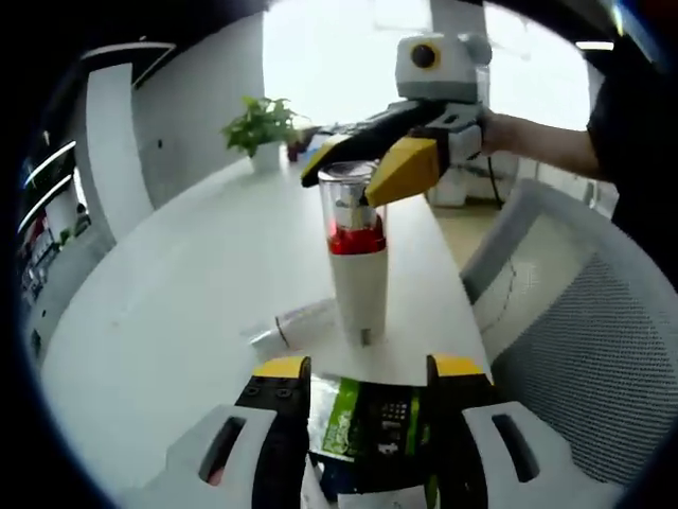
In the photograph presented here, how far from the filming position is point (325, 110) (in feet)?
6.006

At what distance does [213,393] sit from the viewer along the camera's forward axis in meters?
0.163

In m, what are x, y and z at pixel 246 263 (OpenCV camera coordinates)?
(-0.188, 0.004, 0.337)

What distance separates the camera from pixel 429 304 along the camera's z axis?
25.2cm

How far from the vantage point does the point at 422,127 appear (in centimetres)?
11.6

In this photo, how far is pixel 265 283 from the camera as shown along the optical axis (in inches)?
11.63

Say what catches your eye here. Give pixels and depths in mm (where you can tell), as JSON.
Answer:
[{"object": "small clear tube", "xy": [290, 322]}, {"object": "white pump bottle", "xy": [358, 279], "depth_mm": 148}, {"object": "flat packet", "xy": [376, 424], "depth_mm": 147}, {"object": "white table", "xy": [179, 318], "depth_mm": 239}, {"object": "grey mesh chair", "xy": [593, 350]}, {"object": "potted plant", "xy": [259, 129], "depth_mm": 748}]

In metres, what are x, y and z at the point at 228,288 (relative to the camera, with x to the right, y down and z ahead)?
(-0.194, 0.041, 0.289)

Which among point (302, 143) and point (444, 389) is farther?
point (302, 143)

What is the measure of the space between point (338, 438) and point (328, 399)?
0.124 ft

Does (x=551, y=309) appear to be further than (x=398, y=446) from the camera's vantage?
Yes

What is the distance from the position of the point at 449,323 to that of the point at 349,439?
157mm

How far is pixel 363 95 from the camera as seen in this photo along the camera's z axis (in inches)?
68.98

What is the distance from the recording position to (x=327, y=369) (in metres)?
0.192

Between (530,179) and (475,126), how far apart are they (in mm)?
162

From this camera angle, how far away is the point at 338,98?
1.758 metres

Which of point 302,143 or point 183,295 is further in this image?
point 302,143

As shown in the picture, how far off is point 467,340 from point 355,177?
196 mm
